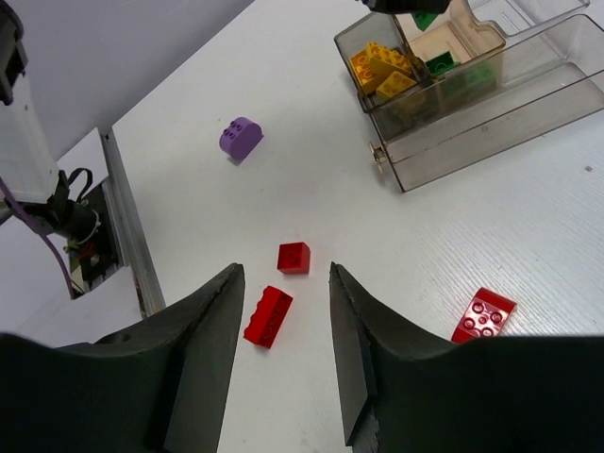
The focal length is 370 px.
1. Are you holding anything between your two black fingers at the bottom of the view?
No, the two black fingers are open with nothing gripped between them.
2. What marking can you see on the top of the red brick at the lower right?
It has round studs arranged in rows on its top.
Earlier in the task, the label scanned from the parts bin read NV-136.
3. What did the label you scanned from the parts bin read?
NV-136
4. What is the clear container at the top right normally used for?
It is normally used for storing and sorting small items.
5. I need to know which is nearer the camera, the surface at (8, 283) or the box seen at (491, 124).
the box seen at (491, 124)
